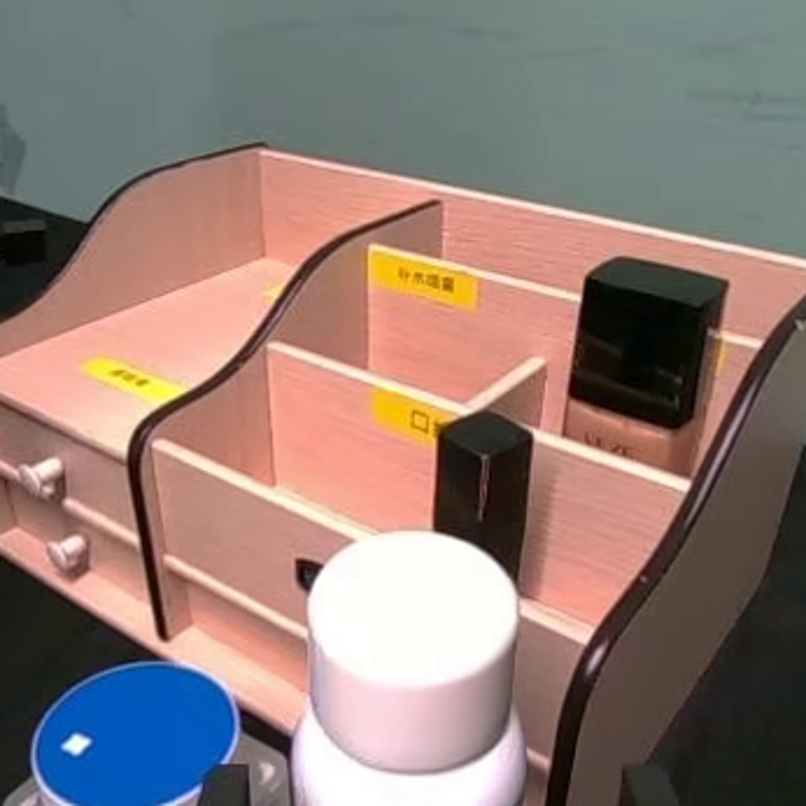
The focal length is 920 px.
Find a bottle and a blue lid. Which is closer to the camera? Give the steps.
Bottle: pixel (411, 753), depth ≈ 14.8 cm
Blue lid: pixel (131, 737), depth ≈ 24.0 cm
Compare the depths: 14.8 < 24.0
Closer: bottle
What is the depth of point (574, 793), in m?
0.234
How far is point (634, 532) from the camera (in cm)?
26.7
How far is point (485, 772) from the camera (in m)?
0.155
